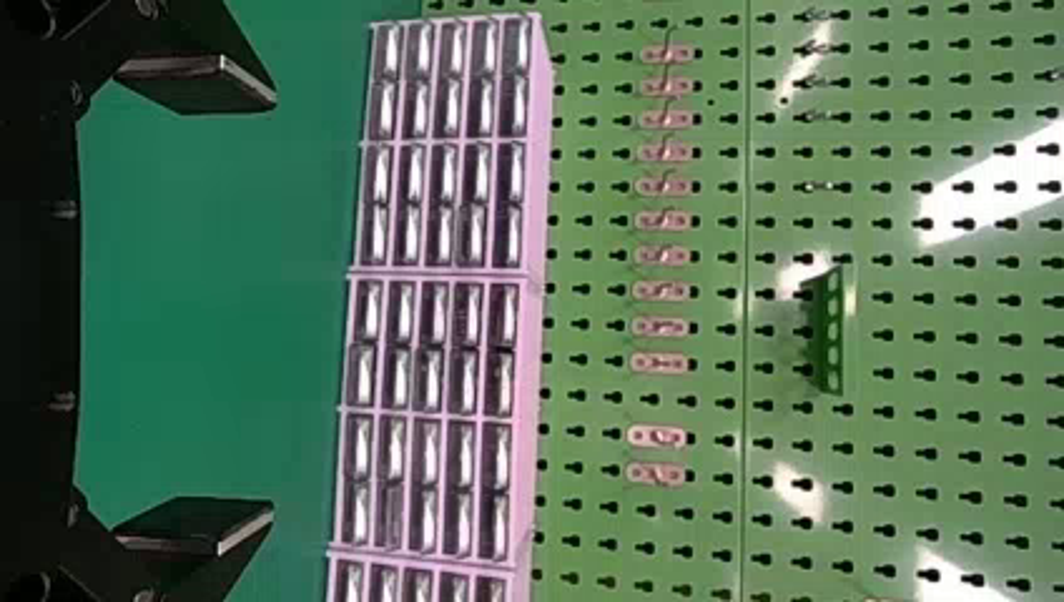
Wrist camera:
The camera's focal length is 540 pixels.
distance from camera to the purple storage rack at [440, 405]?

around 0.629 m

